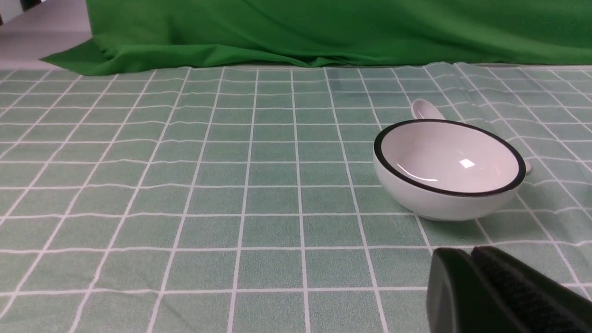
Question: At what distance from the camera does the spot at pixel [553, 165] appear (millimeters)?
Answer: The depth is 413 mm.

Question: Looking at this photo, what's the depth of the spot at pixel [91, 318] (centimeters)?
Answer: Estimated at 26.5 cm.

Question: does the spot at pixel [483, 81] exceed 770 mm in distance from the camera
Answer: No.

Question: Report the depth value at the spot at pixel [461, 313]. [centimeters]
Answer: Somewhere near 8.7 cm.

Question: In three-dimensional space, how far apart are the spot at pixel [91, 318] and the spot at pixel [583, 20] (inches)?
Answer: Around 27.7 in.

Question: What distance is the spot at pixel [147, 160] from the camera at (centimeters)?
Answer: I'd say 41.1 cm.

